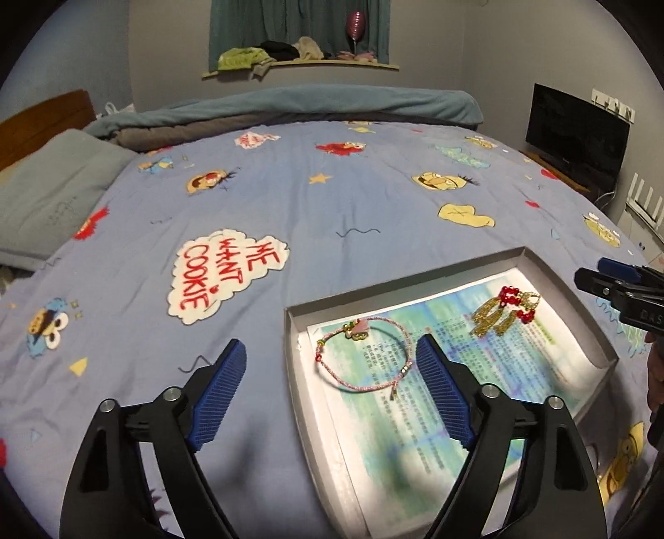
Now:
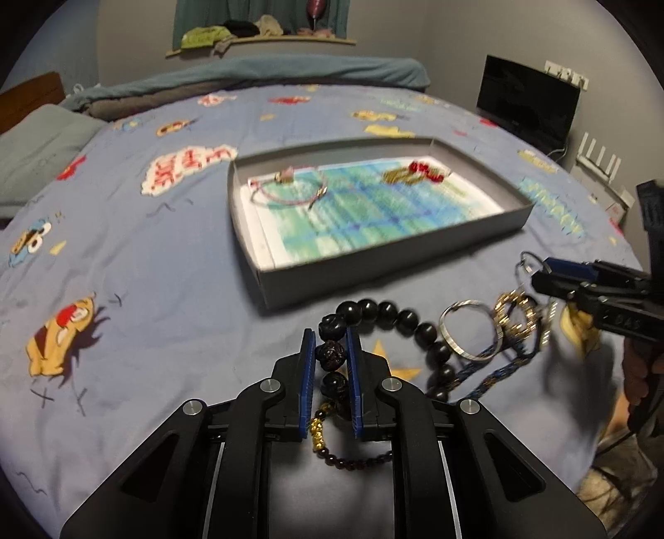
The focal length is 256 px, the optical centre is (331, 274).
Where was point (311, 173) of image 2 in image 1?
[390, 319]
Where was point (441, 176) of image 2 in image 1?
[531, 312]
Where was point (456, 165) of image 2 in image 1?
[546, 288]
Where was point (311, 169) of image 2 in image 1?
[389, 312]
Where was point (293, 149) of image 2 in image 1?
[368, 289]
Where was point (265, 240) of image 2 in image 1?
[341, 453]
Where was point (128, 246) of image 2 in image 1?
hidden
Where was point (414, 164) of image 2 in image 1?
[504, 291]
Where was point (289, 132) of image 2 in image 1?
[350, 217]
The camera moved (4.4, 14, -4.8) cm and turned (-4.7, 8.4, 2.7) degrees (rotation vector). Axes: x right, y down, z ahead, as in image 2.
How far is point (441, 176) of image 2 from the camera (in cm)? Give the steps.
Same point in image 1: (531, 312)
Lens distortion: too large to triangulate
Estimated depth ≈ 29.8 cm
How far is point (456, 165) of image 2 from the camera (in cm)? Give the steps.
Same point in image 1: (546, 288)
Lens distortion: too large to triangulate
Estimated depth ≈ 30.8 cm
